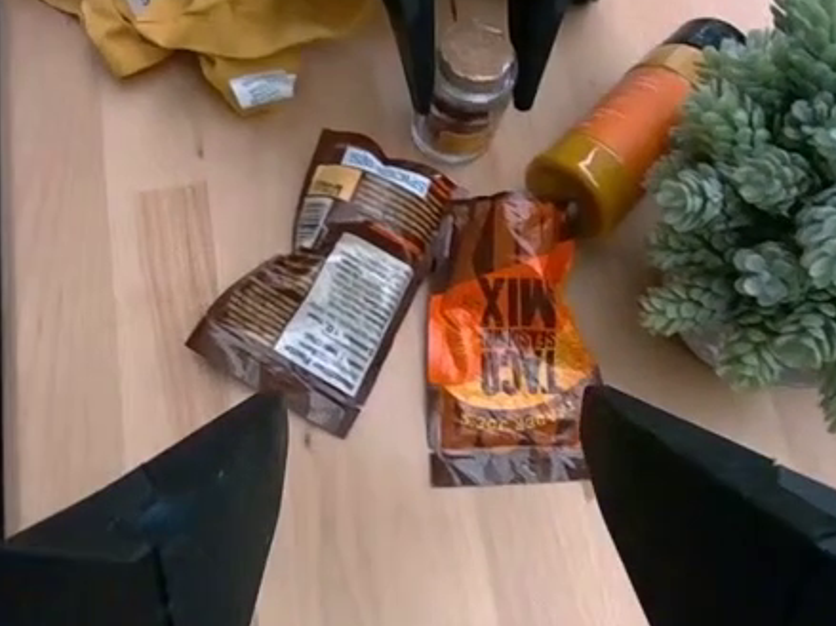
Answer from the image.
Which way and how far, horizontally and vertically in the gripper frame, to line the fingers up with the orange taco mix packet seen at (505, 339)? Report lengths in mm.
45 mm to the right; 50 mm down
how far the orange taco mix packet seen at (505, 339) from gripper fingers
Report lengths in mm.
165 mm
